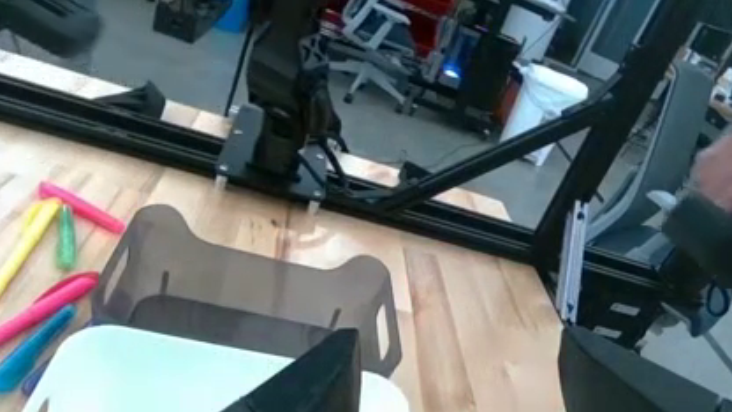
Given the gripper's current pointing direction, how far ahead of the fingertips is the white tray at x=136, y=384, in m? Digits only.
0.194
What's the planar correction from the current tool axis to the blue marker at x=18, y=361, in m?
0.263 left / 0.130 down
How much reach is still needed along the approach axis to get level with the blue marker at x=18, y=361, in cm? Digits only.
21.9
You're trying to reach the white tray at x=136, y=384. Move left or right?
left
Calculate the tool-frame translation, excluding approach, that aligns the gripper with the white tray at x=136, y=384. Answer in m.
0.175 left / 0.129 down
